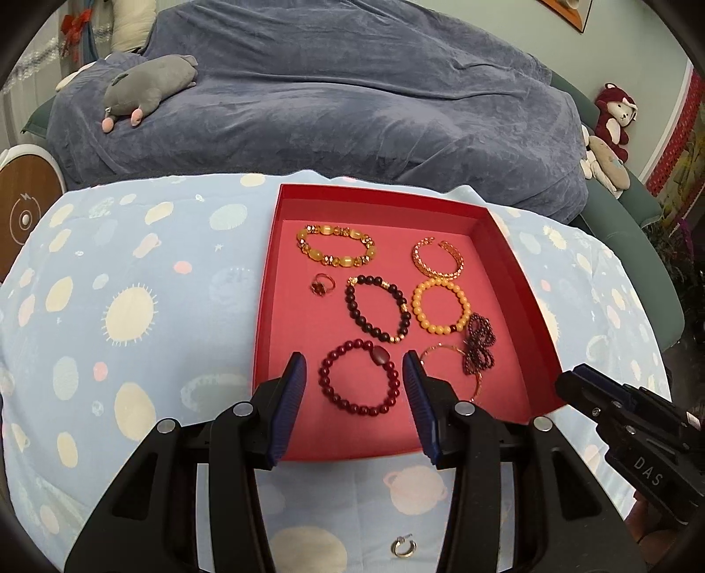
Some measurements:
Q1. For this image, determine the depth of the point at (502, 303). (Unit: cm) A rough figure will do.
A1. 26 cm

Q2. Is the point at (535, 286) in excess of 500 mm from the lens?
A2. no

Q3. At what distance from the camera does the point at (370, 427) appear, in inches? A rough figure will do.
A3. 7 in

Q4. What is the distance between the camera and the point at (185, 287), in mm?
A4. 218 mm

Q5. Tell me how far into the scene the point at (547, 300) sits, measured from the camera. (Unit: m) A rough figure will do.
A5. 0.29 m

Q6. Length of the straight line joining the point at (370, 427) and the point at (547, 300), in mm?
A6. 284 mm

